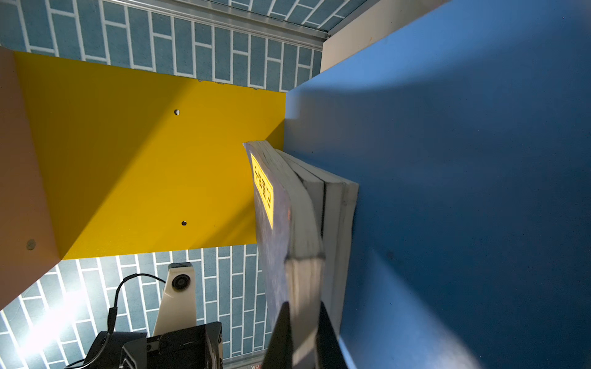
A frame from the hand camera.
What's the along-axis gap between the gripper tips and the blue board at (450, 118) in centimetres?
Estimated 1.3cm.
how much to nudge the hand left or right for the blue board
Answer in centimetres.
5.3cm to the right to line up with the blue board.
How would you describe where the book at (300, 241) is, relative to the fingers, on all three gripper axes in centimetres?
That's 0.1cm to the right, 3.9cm up and 0.2cm back.
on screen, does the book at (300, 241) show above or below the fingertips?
In the picture, the book at (300, 241) is above the fingertips.
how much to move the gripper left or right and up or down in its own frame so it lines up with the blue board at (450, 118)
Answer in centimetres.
To line the gripper up with the blue board at (450, 118) in its own frame, it should move 5.3cm to the right and 7.7cm up.
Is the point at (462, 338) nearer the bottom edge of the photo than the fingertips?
Yes.
